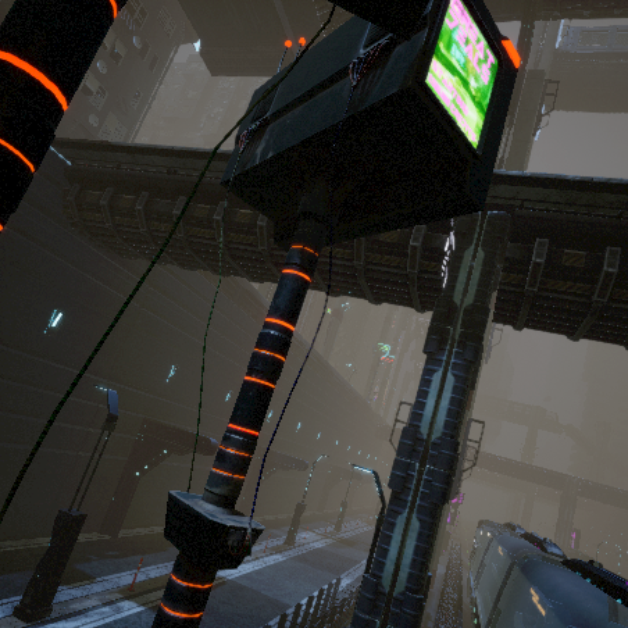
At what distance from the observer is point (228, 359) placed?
25016 millimetres

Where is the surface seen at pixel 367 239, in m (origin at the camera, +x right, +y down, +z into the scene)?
(1.31, -1.73, 10.74)

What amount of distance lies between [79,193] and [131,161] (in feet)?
6.49

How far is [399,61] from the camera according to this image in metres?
3.21

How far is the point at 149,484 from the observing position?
68.6 feet

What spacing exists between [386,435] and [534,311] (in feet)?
180

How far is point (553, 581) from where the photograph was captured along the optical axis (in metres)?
10.5

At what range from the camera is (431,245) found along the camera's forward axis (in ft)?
33.1

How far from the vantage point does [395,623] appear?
25.5ft

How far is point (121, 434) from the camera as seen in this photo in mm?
18677

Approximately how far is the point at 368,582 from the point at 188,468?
17101mm

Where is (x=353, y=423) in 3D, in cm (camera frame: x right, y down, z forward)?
(479, 1308, 5166)

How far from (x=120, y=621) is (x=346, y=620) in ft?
26.2

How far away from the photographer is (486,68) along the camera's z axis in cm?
360

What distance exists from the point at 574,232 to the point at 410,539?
7.06 metres

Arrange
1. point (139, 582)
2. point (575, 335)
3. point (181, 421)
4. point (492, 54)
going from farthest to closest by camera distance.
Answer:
1. point (181, 421)
2. point (139, 582)
3. point (575, 335)
4. point (492, 54)

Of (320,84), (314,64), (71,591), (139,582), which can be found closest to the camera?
(320,84)

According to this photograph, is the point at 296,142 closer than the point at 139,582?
Yes

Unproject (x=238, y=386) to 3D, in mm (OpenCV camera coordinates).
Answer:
(-4488, 4479, 26751)

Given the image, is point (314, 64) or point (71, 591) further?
point (71, 591)

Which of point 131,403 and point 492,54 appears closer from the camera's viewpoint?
point 492,54

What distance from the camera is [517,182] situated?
9283mm

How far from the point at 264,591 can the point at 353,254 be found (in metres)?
14.0
